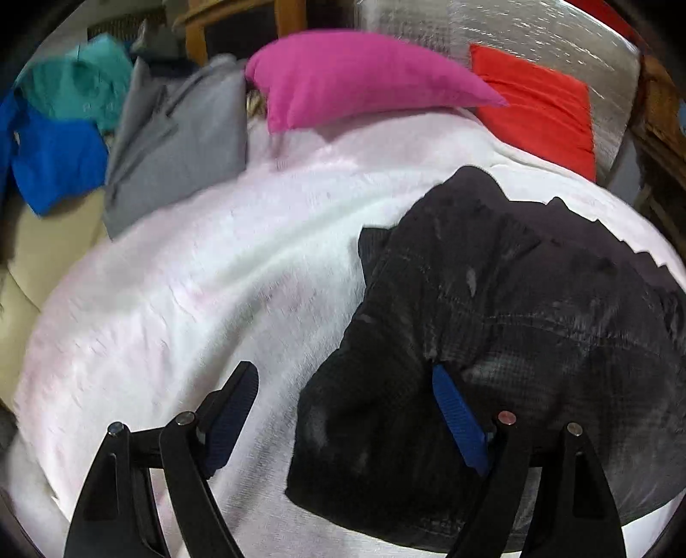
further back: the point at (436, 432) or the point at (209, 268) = the point at (209, 268)
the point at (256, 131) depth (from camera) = 38.6 cm
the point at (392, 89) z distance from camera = 26.5 cm
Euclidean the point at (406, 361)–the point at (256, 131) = 46.1 cm
